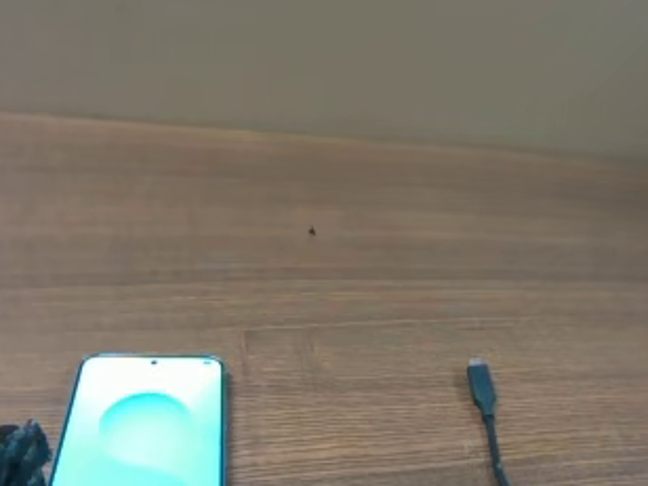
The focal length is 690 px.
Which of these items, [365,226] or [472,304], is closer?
[472,304]

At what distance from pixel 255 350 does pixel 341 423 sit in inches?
2.60

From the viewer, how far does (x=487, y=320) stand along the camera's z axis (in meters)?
0.432

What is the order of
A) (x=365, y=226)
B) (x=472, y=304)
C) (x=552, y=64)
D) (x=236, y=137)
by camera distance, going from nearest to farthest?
(x=472, y=304)
(x=365, y=226)
(x=236, y=137)
(x=552, y=64)

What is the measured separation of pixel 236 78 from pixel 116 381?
1.125ft

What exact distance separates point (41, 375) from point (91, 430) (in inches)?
1.99

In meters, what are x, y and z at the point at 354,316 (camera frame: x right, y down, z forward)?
(0.019, 0.044, 0.415)

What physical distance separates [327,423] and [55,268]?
0.189m

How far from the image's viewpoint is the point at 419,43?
24.22 inches

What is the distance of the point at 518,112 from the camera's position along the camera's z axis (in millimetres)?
675

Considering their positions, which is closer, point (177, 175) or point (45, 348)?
point (45, 348)

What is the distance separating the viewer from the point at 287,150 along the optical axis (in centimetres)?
60.1

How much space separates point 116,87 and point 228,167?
0.125 m

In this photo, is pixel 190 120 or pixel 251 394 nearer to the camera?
pixel 251 394

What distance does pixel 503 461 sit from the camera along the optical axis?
0.334 metres

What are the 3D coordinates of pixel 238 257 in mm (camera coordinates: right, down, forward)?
(-55, 9, 449)

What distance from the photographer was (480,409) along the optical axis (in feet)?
1.184

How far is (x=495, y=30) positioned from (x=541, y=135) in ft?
0.432

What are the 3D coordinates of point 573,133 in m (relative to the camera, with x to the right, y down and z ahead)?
(0.264, -0.116, 0.702)

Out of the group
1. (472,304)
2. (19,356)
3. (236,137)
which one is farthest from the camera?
(236,137)

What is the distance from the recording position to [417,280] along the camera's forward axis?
0.460m

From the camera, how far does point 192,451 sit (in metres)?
0.303

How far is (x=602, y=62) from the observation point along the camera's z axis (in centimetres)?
66.1
